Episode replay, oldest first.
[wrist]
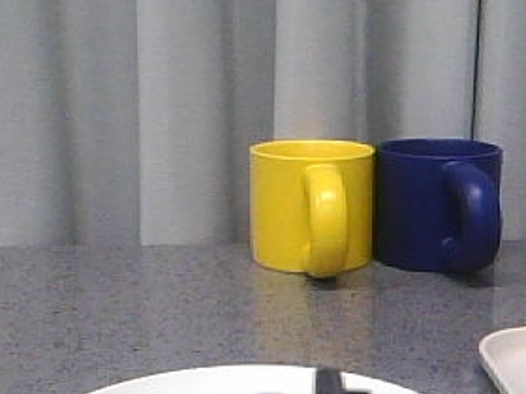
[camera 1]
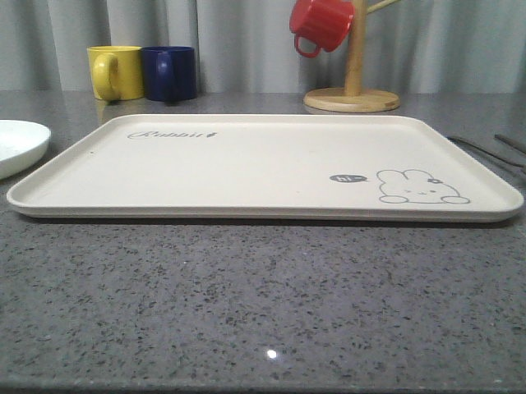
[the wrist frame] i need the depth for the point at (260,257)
Around 652 mm.

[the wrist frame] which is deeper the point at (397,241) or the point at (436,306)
The point at (397,241) sits farther back.

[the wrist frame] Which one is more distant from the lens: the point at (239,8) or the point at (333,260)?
The point at (239,8), by depth.

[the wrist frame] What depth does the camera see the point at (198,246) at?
Maybe 710 mm.

